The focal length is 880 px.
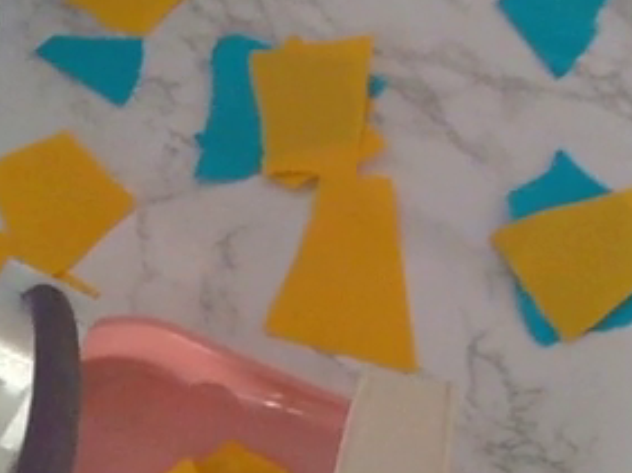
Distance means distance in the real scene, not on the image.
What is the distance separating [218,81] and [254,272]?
0.093m

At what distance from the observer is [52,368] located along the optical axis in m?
0.138

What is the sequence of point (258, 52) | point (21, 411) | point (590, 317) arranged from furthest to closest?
point (258, 52)
point (590, 317)
point (21, 411)

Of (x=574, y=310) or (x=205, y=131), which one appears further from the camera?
(x=205, y=131)

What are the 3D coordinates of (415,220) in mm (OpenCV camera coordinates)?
(39, -6, 343)

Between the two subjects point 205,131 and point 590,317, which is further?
point 205,131

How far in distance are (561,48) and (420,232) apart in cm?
11.3

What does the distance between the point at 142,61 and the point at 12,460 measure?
0.812 feet

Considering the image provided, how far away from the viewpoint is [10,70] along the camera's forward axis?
385mm

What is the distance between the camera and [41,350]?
0.142 m

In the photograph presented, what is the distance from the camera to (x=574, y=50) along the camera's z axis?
38.2 cm

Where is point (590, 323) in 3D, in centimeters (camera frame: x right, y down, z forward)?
(9.9, 3.1, 31.8)

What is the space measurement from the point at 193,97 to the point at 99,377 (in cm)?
13.0

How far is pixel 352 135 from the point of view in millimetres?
361

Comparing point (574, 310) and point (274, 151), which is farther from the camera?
point (274, 151)

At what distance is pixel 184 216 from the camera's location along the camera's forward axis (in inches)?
13.67

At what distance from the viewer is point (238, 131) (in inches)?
14.37

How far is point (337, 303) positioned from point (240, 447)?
64 mm

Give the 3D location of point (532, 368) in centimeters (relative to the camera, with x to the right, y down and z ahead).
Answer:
(7.7, 4.7, 31.3)

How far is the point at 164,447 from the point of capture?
298mm

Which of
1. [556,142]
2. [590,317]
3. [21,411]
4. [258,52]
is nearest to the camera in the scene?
[21,411]

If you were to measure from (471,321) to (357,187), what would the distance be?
2.77 inches

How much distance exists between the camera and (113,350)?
31.0 centimetres
